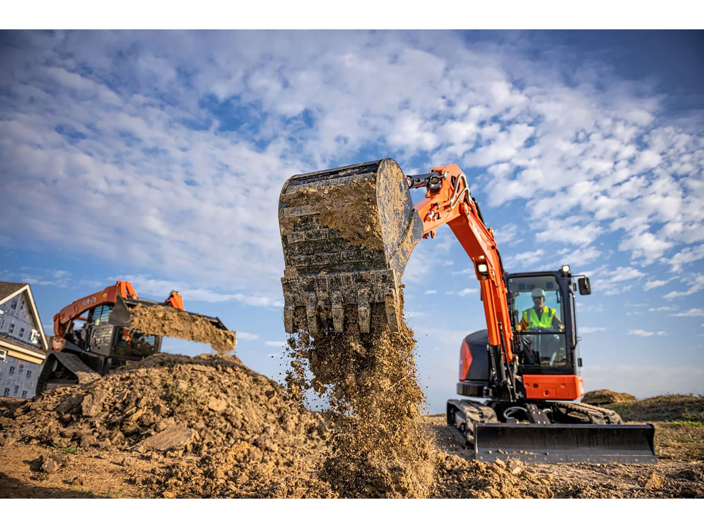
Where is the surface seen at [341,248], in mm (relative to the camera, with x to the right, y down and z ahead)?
(-85, -132, 3742)

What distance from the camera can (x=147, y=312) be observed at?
331 inches

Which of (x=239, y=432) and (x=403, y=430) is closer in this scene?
(x=403, y=430)

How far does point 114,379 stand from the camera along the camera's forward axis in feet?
22.9

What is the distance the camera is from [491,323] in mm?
6758

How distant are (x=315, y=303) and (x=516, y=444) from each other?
4157mm

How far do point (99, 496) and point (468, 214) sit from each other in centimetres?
501

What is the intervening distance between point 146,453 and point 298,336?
10.3 ft

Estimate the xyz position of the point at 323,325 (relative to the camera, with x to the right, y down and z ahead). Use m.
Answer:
(-0.25, 0.53, 3.81)

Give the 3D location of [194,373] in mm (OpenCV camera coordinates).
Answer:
(-2598, 1807, 7273)

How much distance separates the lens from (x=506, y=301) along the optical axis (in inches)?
278

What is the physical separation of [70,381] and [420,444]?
7432 mm

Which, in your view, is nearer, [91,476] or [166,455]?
[91,476]

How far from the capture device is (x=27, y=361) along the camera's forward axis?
17125mm

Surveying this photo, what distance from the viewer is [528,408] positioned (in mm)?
6898

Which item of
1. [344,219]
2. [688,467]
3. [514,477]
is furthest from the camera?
[688,467]

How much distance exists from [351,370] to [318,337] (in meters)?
0.40

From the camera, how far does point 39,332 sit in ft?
62.2

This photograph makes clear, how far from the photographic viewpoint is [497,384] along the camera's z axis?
23.6ft

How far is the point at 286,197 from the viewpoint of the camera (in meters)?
3.92

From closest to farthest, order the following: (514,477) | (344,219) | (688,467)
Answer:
(344,219)
(514,477)
(688,467)

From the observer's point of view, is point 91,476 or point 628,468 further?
point 628,468

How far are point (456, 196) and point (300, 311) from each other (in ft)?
8.31
